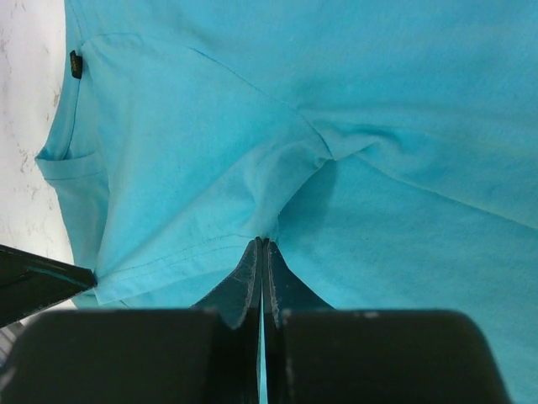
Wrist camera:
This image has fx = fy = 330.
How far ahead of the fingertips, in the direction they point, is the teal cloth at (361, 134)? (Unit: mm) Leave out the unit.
42
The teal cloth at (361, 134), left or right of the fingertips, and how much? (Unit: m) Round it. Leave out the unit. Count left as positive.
-0.05
